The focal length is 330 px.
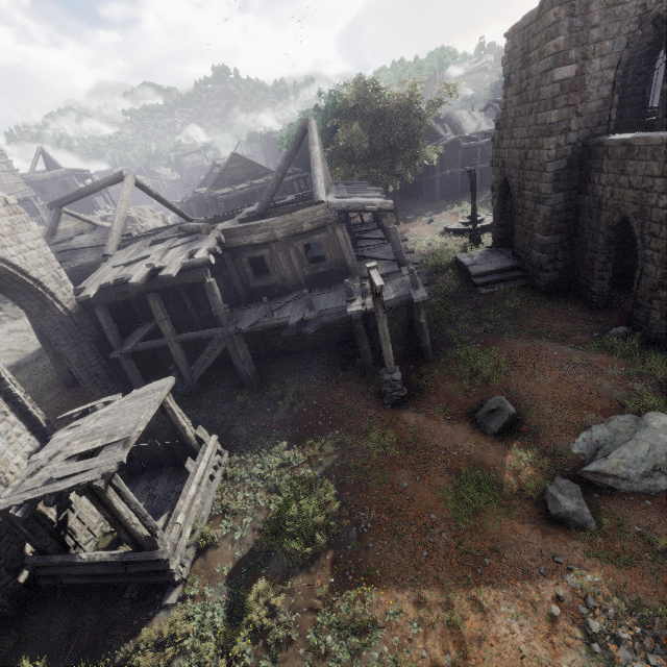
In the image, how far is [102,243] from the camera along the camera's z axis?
14.6m

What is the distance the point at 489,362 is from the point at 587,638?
291 inches

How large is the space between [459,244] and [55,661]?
2553cm

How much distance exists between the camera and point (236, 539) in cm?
815

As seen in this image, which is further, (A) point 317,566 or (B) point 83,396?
(B) point 83,396

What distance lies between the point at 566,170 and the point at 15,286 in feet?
65.6

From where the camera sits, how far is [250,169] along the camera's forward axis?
39.5 metres

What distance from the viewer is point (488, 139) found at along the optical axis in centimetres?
3400

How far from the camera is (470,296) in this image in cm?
1666

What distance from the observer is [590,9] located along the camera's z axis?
1075 cm

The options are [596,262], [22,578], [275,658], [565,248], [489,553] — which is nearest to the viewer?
[275,658]

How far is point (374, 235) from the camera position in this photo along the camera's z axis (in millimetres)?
19750

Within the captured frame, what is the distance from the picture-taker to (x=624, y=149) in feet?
34.9

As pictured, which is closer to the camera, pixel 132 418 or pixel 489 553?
pixel 489 553

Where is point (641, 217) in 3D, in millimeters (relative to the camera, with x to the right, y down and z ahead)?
(9667, -3648, 10469)

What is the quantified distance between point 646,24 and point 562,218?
6090 mm

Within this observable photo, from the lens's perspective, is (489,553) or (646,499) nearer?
(489,553)

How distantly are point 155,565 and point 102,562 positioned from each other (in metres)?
1.14

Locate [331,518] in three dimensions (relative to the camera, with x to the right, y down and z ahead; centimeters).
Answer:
(-4, 448, 808)

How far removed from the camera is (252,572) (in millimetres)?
7414

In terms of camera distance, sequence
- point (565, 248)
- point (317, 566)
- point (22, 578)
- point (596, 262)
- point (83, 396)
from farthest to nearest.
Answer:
point (83, 396) > point (565, 248) > point (596, 262) > point (22, 578) > point (317, 566)

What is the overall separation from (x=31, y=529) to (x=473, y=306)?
16.7 metres

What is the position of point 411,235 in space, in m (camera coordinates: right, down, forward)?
(6.28, -7.96, 26.97)
